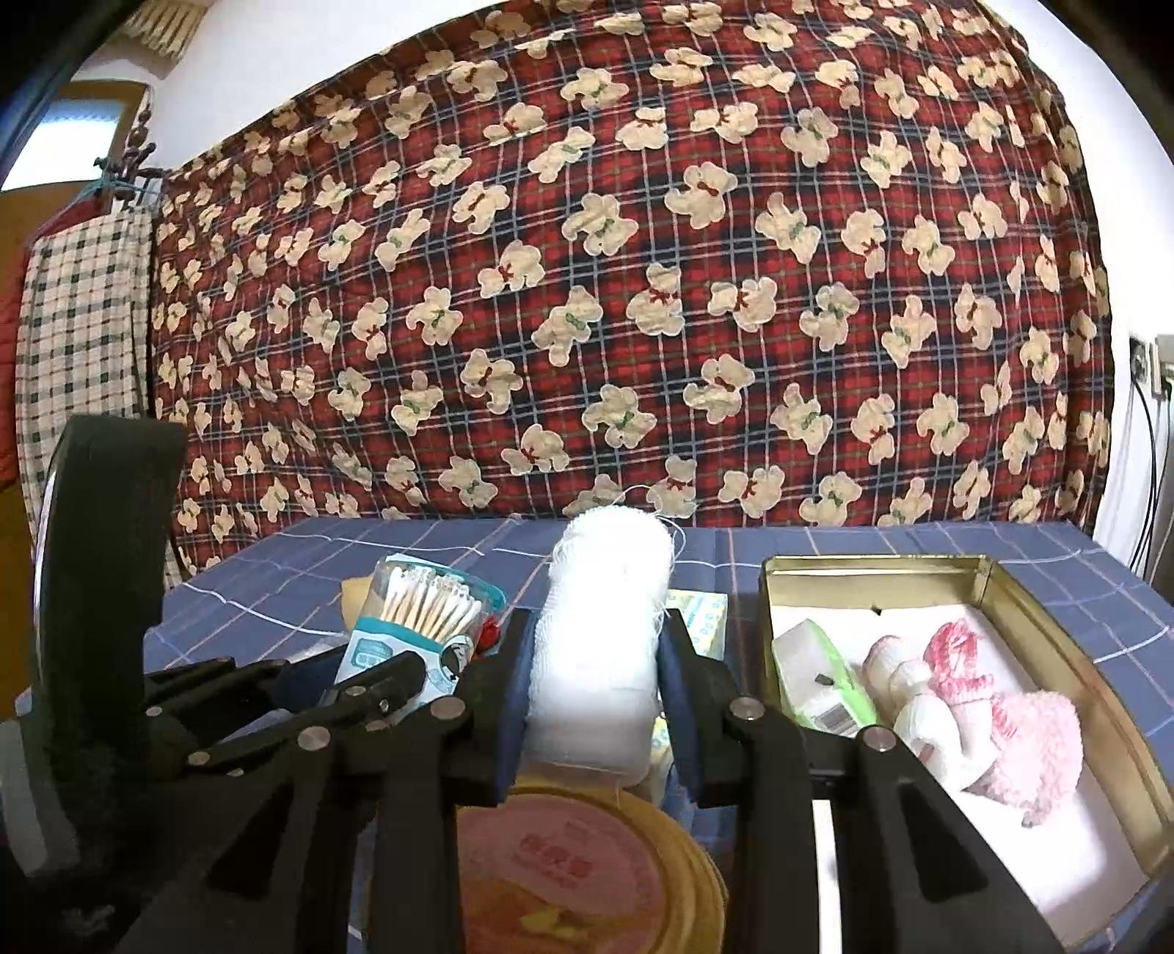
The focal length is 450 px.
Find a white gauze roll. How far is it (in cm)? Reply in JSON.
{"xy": [606, 632], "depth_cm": 10.8}
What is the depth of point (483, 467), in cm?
51.9
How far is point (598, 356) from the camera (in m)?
0.449
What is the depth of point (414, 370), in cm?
48.5
